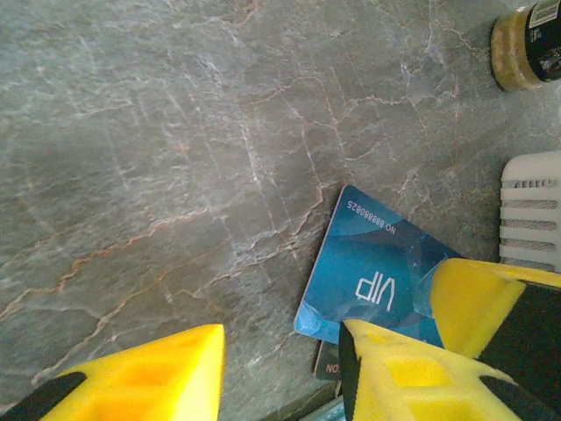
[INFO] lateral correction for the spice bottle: right 11.0 cm
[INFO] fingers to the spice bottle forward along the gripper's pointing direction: 10.5 cm
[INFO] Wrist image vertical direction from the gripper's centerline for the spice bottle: up
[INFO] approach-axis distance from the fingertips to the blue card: 4.2 cm
